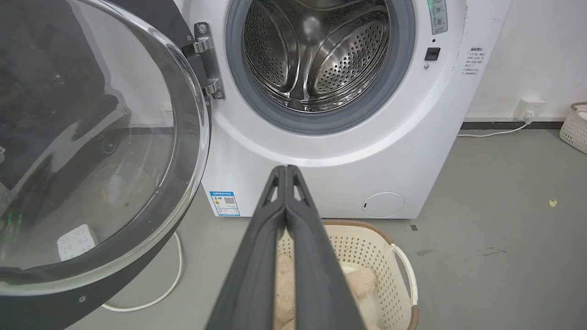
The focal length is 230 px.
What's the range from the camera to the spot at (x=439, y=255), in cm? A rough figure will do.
It's roughly 59 cm from the lens.
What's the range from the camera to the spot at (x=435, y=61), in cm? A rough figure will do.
It's roughly 40 cm from the lens.
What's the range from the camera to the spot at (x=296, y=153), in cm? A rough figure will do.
It's roughly 54 cm from the lens.
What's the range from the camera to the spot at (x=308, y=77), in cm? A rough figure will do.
It's roughly 46 cm from the lens.
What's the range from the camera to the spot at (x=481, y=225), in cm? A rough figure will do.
It's roughly 65 cm from the lens.
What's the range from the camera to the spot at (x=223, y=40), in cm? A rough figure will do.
It's roughly 40 cm from the lens.
